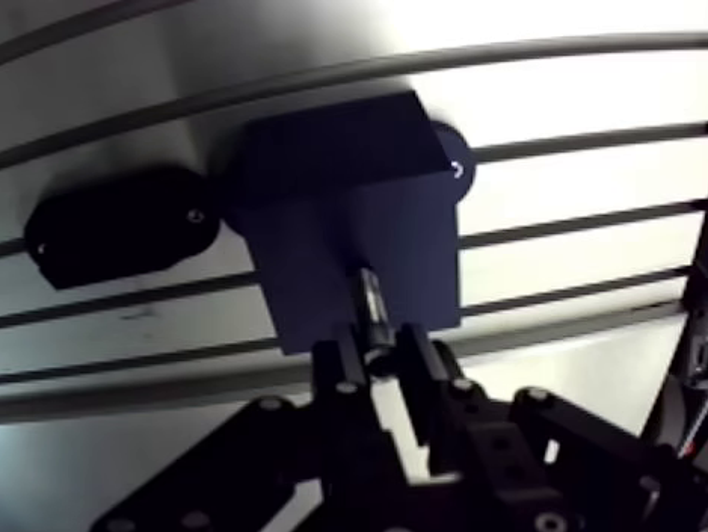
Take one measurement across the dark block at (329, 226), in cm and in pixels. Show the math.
True size ~ 7.4 cm
Opposite edges: (247, 241), (458, 204)
Size in the image = sqrt((458 - 247)**2 + (241 - 204)**2) = 214 px
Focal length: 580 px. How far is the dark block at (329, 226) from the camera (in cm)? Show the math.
Depth = focal length * true size / size in the image = 580 * 7.4 / 214 = 20.1 cm
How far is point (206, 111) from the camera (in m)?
0.24
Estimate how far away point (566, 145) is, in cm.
25.1
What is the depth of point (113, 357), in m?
0.35
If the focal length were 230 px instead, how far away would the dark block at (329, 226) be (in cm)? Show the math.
Depth = focal length * true size / size in the image = 230 * 7.4 / 214 = 8.0 cm
